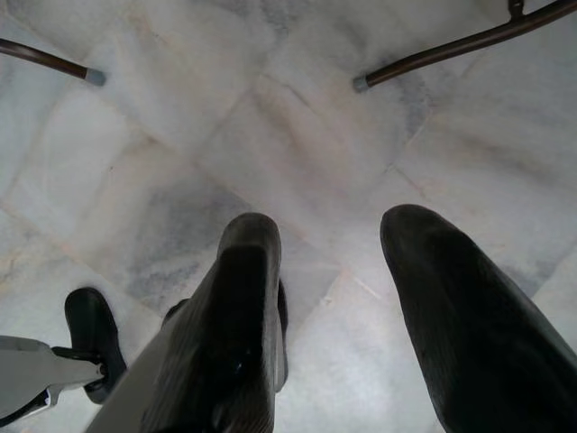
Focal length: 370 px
Query: If you measured straight from point (104, 157) to point (135, 32) with a ruler, what would you get in centimeters?
Result: around 22.9 centimetres
Query: Let me check the distance from point (123, 221) to point (250, 117). Report lengths in centimeters.
Result: around 28.5 centimetres
Query: Depth to point (123, 221), please. Report lengths in centimeters.
Result: around 63.5 centimetres
